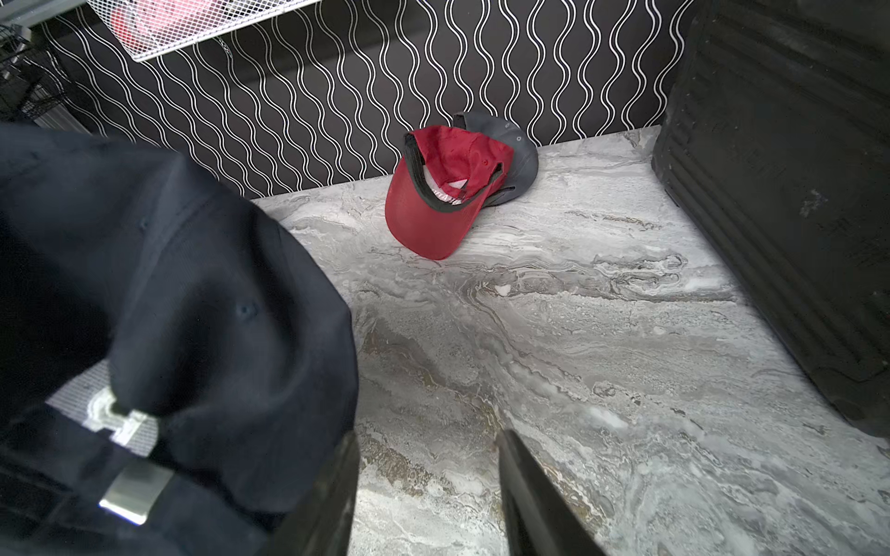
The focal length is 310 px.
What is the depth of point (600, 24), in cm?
47.8
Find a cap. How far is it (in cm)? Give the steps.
Pixel: (452, 168)
Edge pixels: (425, 256), (464, 130)
Apparent size = √((464 − 425)² + (256 − 130)²) = 132 px
Real size ≈ 22.9 cm
Distance = focal length × real size ÷ apparent size = 310 × 22.9 ÷ 132 = 53.8 cm
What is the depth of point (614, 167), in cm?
52.7
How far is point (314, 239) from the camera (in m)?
0.61
